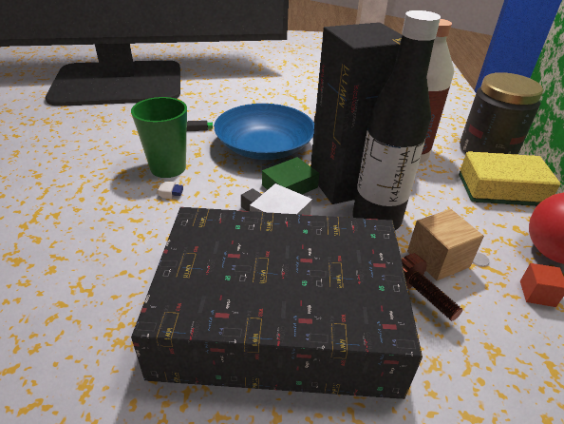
[request] Depth to the bottle at (x=398, y=125), please. Reply in plain English.
[reply] Roughly 41.9 cm.
[request] I'd like the distance from the camera to the box at (x=348, y=101). Reply in plain English.
[reply] Roughly 45.5 cm.
[request] Can you tell if pixel (x=409, y=168) is more than 100 cm away from the camera? True or false?
[reply] False
[request] Figure out whether the jar at (x=501, y=114) or the cube at (x=445, y=243) is nearer the camera. Reply in plain English.
[reply] The cube.
[request] What's the depth of pixel (x=135, y=306) in this frame? Reply in plain English.
[reply] Close to 41.3 cm.
